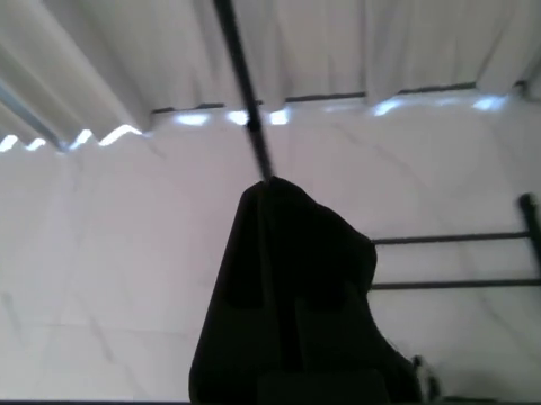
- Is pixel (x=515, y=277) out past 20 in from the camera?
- Yes
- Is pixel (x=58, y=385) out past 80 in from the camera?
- No
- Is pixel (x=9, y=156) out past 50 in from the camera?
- Yes
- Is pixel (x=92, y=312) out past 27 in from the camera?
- Yes
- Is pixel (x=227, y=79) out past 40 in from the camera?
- Yes
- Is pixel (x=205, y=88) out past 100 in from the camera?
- No
